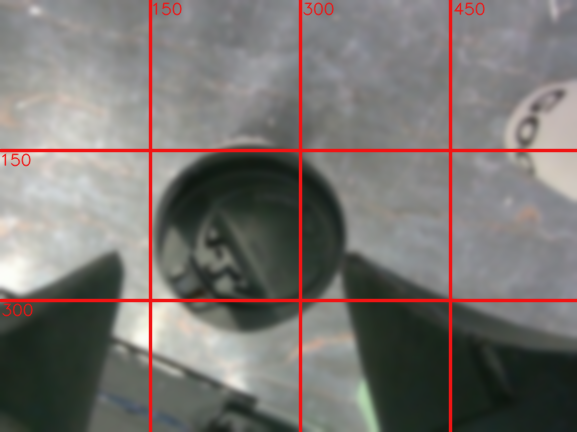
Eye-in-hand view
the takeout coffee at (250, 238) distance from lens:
0.17 m
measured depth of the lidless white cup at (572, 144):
0.21 m
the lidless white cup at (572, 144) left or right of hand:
right
